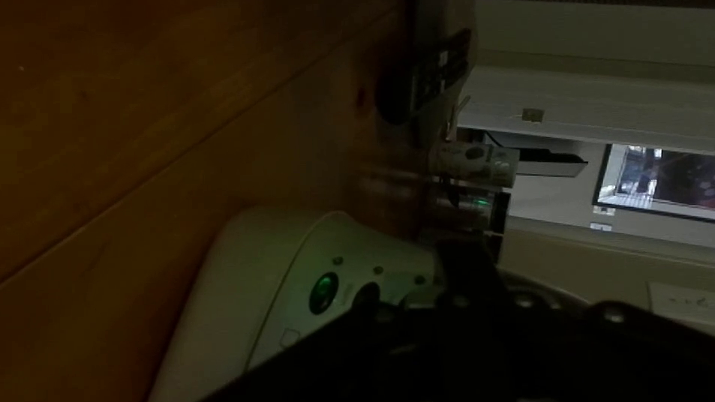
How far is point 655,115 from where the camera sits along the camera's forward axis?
152.6 cm

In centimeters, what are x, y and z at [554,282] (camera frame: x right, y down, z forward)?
(27.9, 11.5, 77.2)

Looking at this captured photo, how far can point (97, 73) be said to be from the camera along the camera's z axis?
16.2cm

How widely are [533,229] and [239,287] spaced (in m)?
0.740

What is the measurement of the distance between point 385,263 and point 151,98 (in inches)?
3.89

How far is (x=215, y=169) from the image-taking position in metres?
0.225

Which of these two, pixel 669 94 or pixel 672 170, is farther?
pixel 672 170

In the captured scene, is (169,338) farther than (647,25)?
No

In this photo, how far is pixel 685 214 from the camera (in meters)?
2.631

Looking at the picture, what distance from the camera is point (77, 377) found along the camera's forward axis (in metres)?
0.173

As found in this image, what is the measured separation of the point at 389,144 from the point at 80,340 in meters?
0.308

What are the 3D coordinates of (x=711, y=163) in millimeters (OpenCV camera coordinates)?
(1583, -166, 2446)

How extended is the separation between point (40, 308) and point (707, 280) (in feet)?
2.724

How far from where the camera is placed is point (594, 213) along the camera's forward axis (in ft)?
9.384

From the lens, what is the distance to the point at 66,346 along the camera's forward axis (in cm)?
16.7

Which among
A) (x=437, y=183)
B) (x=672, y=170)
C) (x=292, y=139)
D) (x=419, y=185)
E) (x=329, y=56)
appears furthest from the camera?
(x=672, y=170)

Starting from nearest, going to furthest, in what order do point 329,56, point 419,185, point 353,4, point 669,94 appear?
point 329,56 < point 353,4 < point 419,185 < point 669,94

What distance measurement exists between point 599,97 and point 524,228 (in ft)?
2.832

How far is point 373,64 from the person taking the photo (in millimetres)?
380

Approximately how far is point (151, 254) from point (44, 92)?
7.0cm

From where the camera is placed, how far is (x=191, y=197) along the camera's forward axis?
0.213 meters

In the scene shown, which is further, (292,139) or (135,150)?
(292,139)

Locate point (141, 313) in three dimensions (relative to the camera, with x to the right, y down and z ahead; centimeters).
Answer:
(-7.7, 4.0, 19.6)
